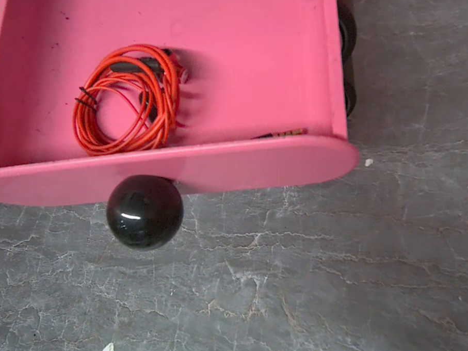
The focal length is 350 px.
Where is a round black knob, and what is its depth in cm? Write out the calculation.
Location: (145, 211)
Endpoints: (107, 208), (182, 216)
Size in pixels = sqrt((182 - 107)**2 + (216 - 208)**2) = 75 px
Actual size ~ 2.9 cm
Depth = focal length * actual size / size in pixels = 350 * 2.9 / 75 = 13.5 cm
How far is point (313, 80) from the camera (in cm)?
16.4
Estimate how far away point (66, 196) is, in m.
0.161
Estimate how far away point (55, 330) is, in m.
0.276
